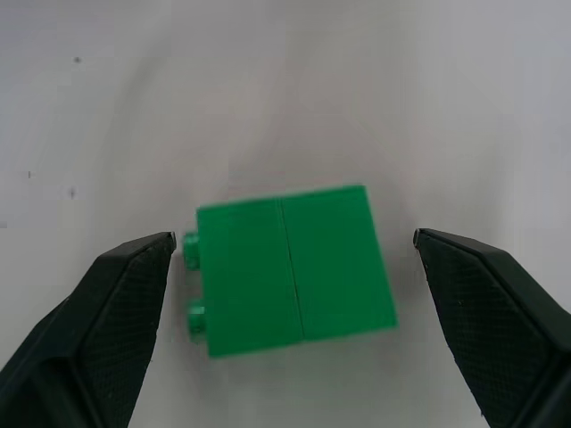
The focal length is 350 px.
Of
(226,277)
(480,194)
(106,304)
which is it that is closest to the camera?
(106,304)

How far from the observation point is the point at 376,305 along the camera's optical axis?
8.3cm

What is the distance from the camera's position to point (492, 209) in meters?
0.110

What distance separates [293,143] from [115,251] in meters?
0.067

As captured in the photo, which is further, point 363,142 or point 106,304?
point 363,142

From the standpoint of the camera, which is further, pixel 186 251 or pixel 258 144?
pixel 258 144

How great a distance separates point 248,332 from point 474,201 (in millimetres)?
81

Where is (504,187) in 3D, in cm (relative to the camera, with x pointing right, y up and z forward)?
(7.3, 0.8, 11.2)

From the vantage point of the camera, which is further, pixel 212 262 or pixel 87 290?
pixel 212 262

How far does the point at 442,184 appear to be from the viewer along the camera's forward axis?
4.44 inches

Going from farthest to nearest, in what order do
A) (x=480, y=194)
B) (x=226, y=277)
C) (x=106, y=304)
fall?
(x=480, y=194) → (x=226, y=277) → (x=106, y=304)

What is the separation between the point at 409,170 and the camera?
114 mm

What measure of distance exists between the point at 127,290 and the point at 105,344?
0.037ft

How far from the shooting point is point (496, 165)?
115mm

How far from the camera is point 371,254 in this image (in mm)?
87

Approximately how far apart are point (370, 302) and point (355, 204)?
25mm

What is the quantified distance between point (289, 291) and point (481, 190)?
7.4 cm

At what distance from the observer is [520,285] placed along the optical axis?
0.065 m

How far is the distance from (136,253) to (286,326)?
3.8 cm

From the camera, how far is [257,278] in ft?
0.275

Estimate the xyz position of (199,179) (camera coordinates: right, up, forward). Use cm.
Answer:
(-2.6, 1.1, 11.5)

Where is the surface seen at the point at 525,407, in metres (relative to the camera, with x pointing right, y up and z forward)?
(0.043, -0.034, 0.061)

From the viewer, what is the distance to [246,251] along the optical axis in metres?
0.086
